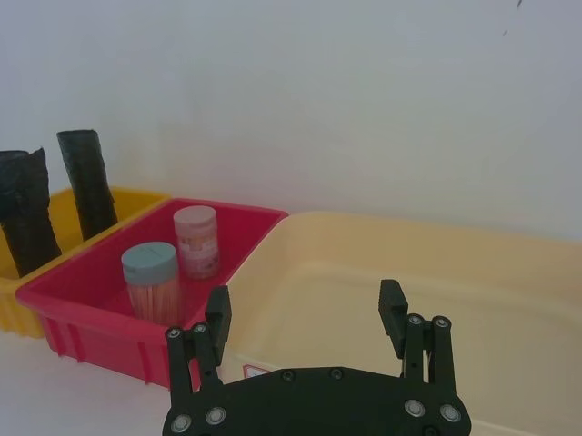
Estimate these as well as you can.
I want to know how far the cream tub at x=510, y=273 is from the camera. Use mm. 394 mm
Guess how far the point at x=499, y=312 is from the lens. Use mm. 379 mm
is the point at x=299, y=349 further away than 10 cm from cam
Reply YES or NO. YES
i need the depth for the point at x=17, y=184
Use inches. 13.6 in
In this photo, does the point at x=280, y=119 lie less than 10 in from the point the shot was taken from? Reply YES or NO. NO
